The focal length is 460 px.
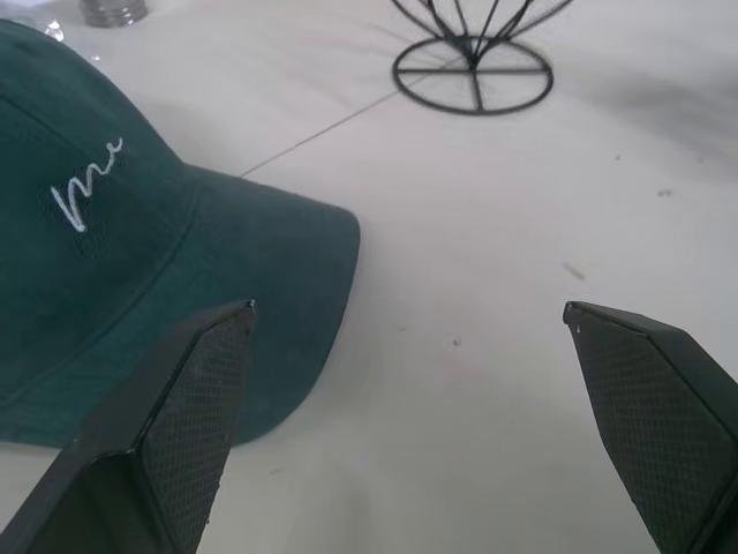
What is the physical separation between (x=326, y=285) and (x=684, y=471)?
162 millimetres

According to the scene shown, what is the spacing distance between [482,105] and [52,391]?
1.038 feet

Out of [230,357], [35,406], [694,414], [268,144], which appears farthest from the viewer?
[268,144]

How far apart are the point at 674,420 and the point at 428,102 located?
315mm

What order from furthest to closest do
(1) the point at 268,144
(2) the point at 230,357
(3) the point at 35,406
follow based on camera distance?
(1) the point at 268,144, (3) the point at 35,406, (2) the point at 230,357

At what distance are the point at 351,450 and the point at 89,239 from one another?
0.128m

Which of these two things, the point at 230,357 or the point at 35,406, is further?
the point at 35,406

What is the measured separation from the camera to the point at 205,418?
7.3 cm

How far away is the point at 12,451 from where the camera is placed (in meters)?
0.191

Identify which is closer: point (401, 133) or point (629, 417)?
point (629, 417)

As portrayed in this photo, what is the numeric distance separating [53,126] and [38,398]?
0.101 metres

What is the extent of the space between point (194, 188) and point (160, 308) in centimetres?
6.6

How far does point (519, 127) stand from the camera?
316mm

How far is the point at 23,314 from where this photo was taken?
0.516ft

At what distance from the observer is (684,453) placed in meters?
0.065

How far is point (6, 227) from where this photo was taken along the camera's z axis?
148mm

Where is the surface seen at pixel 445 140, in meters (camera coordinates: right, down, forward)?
(0.053, -0.096, 0.314)

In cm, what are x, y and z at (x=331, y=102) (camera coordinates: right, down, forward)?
(-3.0, -13.8, 35.5)

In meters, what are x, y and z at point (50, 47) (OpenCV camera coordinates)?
(-0.135, -0.097, 0.189)

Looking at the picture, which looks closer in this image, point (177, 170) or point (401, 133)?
point (177, 170)

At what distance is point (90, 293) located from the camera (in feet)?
0.555

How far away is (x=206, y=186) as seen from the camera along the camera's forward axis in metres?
0.228

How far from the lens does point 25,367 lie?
0.542ft
